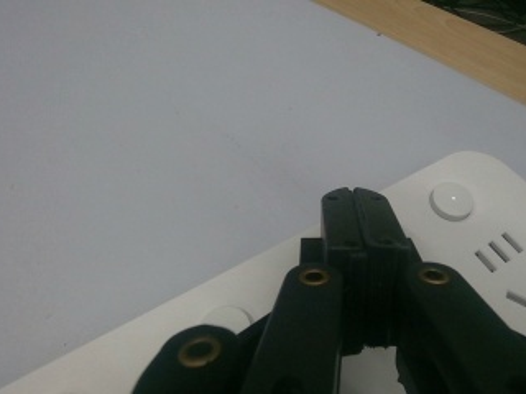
The estimated width of the round button located at (452,201) is 1.5 centimeters.
The actual distance between the round button located at (452,201) and the power strip located at (489,247) is close to 1.9 centimeters.
The range from the camera to the round button located at (452,201) is 12.1 centimeters.
